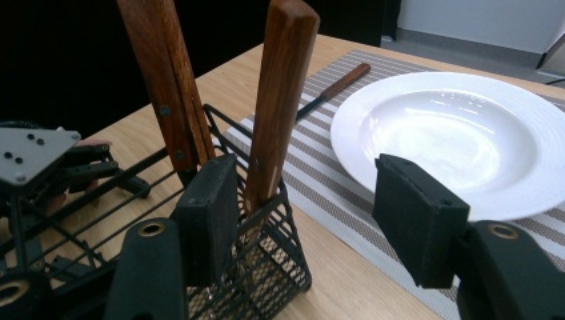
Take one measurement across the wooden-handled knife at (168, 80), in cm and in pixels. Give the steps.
Physical size ≈ 2.5 cm
Edges: (147, 88), (192, 73)
Size in the image = √((192 - 147)² + (88 - 73)²) = 47 px
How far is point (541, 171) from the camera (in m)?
0.23
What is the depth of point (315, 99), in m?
0.40
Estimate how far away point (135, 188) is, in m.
0.32
